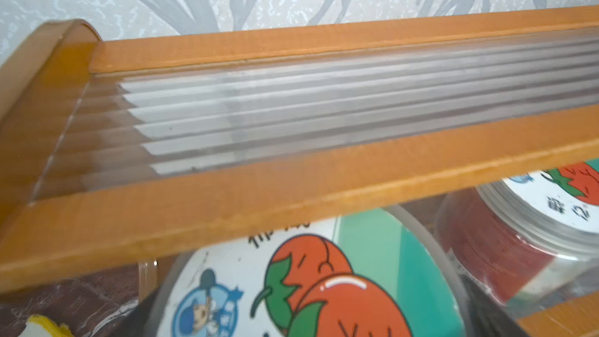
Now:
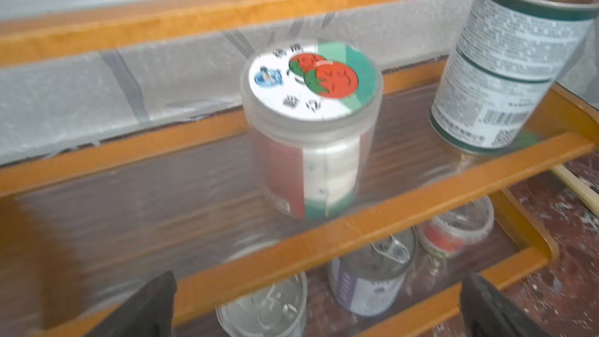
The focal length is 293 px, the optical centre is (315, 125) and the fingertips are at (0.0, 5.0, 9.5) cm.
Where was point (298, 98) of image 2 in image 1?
[562, 203]
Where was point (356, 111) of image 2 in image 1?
out of view
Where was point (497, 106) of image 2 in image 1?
out of view
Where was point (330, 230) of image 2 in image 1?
[533, 324]
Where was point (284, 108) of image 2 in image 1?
[552, 212]
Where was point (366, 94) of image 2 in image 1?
out of view
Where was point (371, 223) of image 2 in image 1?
[579, 323]
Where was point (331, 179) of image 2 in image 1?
[560, 280]
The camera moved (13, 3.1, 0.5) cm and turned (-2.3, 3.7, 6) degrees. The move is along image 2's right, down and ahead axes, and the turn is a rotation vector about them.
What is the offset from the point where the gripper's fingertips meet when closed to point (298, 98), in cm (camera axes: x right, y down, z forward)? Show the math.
Match in image 1: (562, 203)
Lens distortion: small
Corrected for the turn = (562, 203) rotated by (2.3, -3.7, -6) degrees = (535, 163)
Shift in x = 535 - 298 = 237 px
Pixels from centre = 535 - 315 = 220 px
Depth = (focal length * move right - pixels from centre * move ahead) / shift = (293 * 13 - 220 * 0.5) / 237 = (3809 - 110) / 237 = 3699 / 237 = 15.6 cm
Right of the camera = (x - centre x) * depth / focal length = (298 - 315) * 15.6 / 293 = -0.9 cm
Down from the camera = (y - centre y) * depth / focal length = (98 - 125) * 15.6 / 293 = -1.4 cm
Offset = (right, down, depth) - fingertips = (-0.9, -1.4, 15.6) - (0.0, 5.0, 9.5) = (-0.9, -6.4, 6.1) cm
Between the fingers? no
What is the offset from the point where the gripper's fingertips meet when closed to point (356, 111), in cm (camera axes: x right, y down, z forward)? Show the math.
Match in image 1: out of view, so can't triangulate
Depth by eye: about 15.2 cm
Right of the camera = (x - centre x) * depth / focal length = (356 - 315) * 15.2 / 293 = 2.1 cm
Down from the camera = (y - centre y) * depth / focal length = (111 - 125) * 15.2 / 293 = -0.7 cm
Offset = (right, down, depth) - fingertips = (2.1, -0.7, 15.2) - (0.0, 5.0, 9.5) = (2.1, -5.7, 5.7) cm
Between the fingers? no
